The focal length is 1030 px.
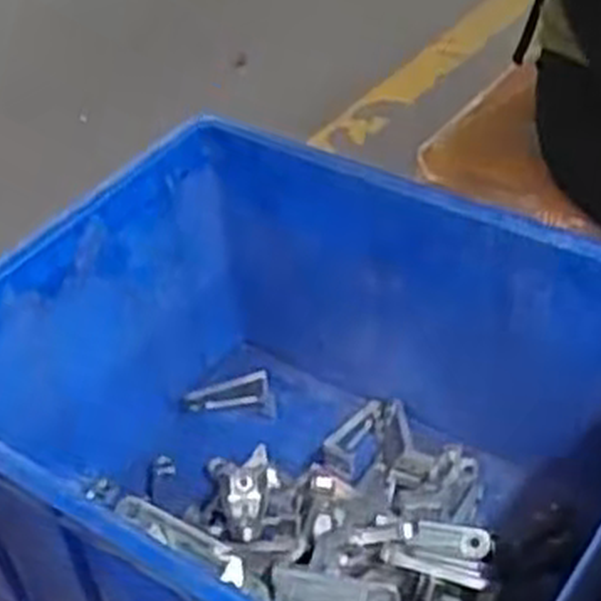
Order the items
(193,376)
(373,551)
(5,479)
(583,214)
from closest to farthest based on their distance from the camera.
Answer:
(5,479)
(373,551)
(583,214)
(193,376)

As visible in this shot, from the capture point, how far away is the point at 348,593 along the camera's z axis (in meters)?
0.727

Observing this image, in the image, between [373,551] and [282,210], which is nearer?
[373,551]

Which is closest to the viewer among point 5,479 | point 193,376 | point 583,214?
point 5,479

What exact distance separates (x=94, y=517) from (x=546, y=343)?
1.421 ft

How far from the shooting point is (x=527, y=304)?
86.5 cm

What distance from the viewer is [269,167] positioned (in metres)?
0.940

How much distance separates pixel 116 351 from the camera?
0.969m

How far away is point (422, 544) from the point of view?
817 millimetres

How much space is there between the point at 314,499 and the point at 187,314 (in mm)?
321

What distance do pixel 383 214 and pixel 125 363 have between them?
0.290 m

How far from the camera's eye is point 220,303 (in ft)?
3.547

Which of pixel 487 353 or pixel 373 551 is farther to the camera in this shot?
pixel 487 353

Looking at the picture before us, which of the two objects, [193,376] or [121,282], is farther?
[193,376]

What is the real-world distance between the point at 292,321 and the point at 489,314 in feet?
0.752

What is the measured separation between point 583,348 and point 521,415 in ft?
0.383

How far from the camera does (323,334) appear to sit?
3.398 feet

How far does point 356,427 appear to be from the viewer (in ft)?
3.354

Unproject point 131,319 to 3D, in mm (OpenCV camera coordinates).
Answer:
(-159, 19, 974)

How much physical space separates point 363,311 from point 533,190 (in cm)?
19.8

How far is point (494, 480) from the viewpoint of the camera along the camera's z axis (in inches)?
39.01

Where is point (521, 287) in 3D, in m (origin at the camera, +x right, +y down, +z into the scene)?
(0.185, -0.010, 0.855)

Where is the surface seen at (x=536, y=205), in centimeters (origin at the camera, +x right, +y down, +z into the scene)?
(20.8, -8.3, 89.8)
